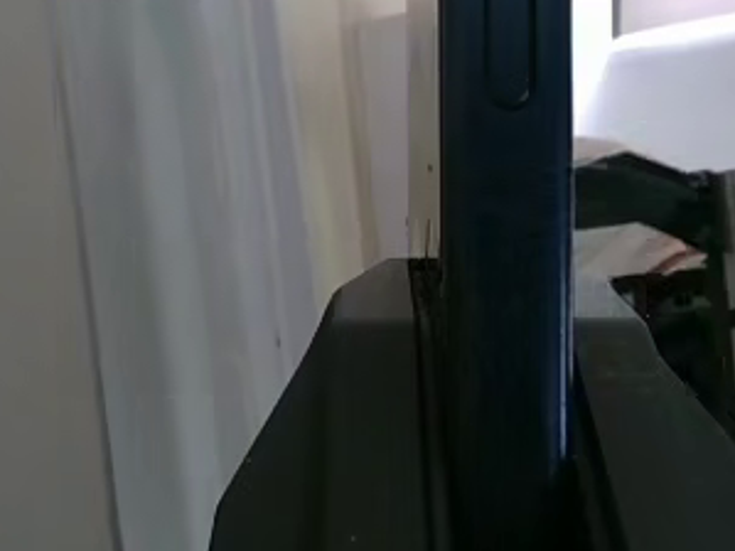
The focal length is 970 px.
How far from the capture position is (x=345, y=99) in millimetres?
404

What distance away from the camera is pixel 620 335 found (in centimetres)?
7.8

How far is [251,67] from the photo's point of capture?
0.286 m

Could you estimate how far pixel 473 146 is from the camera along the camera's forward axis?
65 millimetres

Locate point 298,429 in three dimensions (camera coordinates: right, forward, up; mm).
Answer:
(-5, 72, -11)

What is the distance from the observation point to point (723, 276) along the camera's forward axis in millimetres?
240

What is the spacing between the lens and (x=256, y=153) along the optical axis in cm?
28.3

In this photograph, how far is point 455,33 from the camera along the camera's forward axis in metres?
0.065

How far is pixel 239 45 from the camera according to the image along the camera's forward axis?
0.280 metres

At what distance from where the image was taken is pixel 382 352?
75 mm
